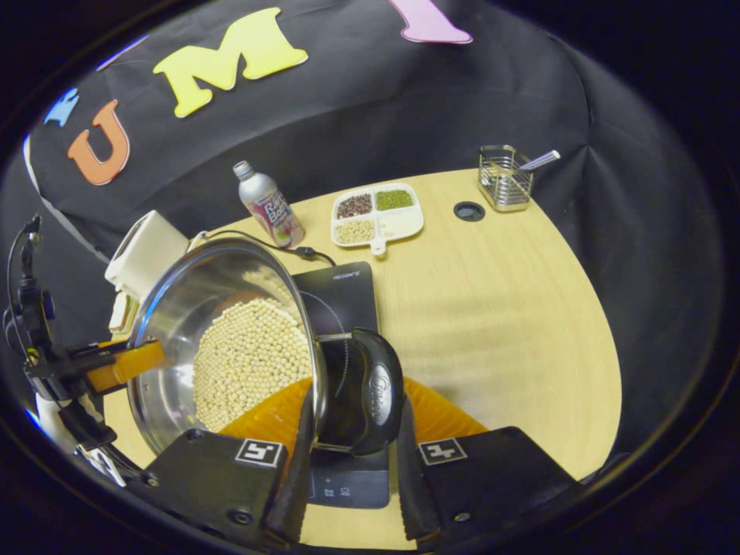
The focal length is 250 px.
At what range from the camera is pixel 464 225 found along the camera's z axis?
36.4 centimetres

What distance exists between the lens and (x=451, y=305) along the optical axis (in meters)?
0.293

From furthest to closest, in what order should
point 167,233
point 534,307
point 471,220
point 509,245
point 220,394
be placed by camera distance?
point 167,233 → point 471,220 → point 509,245 → point 534,307 → point 220,394

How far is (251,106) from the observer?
1.257 feet

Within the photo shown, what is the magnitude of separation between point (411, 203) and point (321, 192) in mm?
312

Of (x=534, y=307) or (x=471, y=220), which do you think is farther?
(x=471, y=220)

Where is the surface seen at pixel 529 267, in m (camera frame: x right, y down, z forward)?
(0.220, -0.016, 0.289)

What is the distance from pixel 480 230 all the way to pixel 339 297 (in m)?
0.240

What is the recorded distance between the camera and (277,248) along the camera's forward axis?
450mm

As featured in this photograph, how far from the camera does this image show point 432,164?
56.3 centimetres

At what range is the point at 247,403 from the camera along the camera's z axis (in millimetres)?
177

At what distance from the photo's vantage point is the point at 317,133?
1.564 feet

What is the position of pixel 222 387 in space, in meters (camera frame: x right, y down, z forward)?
(-0.145, 0.125, 0.194)

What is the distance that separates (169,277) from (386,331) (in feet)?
0.877

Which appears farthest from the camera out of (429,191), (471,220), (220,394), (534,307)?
(429,191)

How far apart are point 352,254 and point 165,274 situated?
0.893ft

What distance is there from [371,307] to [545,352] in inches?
8.53

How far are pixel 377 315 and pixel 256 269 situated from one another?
13.6 cm

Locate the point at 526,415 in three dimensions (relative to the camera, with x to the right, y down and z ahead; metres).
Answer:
(0.172, 0.164, 0.184)

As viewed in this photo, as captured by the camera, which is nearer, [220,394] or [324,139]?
[220,394]

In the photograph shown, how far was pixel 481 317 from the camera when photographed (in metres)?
0.273

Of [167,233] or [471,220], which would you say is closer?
[471,220]

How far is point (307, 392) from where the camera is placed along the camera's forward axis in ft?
0.379
